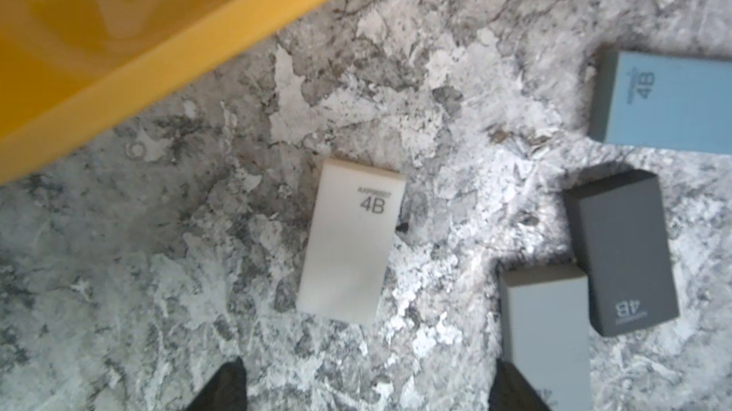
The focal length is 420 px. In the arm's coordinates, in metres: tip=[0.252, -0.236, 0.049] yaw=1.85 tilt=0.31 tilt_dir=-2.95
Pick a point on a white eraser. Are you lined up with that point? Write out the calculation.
White eraser: at (353, 242)
Going straight down, the gripper lands at: (356, 306)
Gap right in the picture ≈ -0.001 m
Gap up in the picture ≈ 0.019 m
Picture right, in the arm's axes = (cos(yaw), sin(yaw)) = (cos(1.85), sin(1.85)) = (-0.276, 0.961)
Picture up, in the arm's axes = (-sin(yaw), cos(yaw)) = (-0.961, -0.276)
Move = gap right · picture right + gap up · picture up = -0.001 · (-0.276, 0.961) + 0.019 · (-0.961, -0.276) = (-0.018, -0.006) m
Target = tip + move = (0.252, -0.236) + (-0.018, -0.006) = (0.234, -0.242) m
Length of the move = √((-0.018)² + (-0.006)²) = 0.019 m
Lined up (within 0.02 m)? 0.019 < 0.02, so yes
